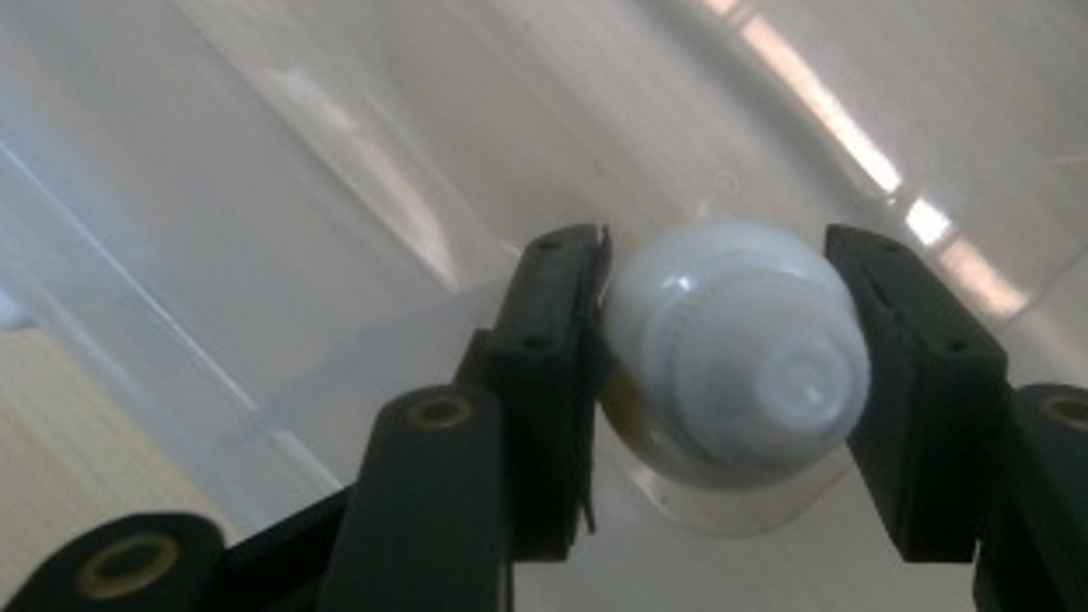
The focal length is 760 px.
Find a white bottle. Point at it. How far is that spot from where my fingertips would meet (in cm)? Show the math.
Where the fingertips would meet: pixel (699, 278), depth ≈ 11.2 cm
White bottle: pixel (736, 393), depth ≈ 7.0 cm
Ahead = object depth − fingertip depth = 7.0 − 11.2 = -4.2 cm
Right of the fingertips ≈ 0.0 cm
Down from the fingertips ≈ 0.8 cm
Distance = √(ahead² + right² + down²) = √((-4.2)² + 0.0² + 0.8²) = 4.3 cm
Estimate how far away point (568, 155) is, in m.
0.191
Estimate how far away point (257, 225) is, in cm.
19.5
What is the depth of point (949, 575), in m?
0.191
